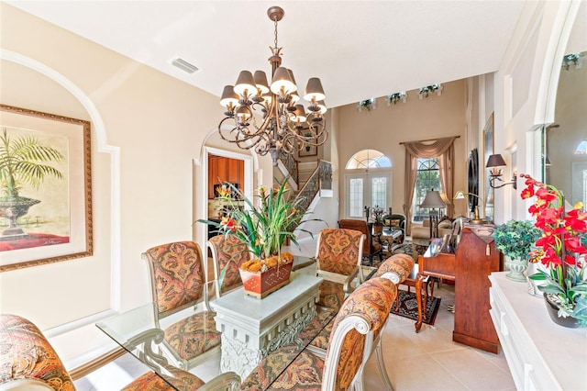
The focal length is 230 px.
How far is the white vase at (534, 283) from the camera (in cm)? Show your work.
Edge pixels: (531, 262), (537, 297)
Physical span ≈ 19.2 cm
Span in the image = √((537 - 531)² + (297 - 262)²) = 36 px
Depth = focal length · physical span / span in the image = 230 · 19.2 / 36 = 122.7 cm
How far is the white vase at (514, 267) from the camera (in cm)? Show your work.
Edge pixels: (517, 258), (517, 281)
Physical span ≈ 15.1 cm
Span in the image = 281 - 258 = 23 px
Depth = focal length · physical span / span in the image = 230 · 15.1 / 23 = 151.0 cm
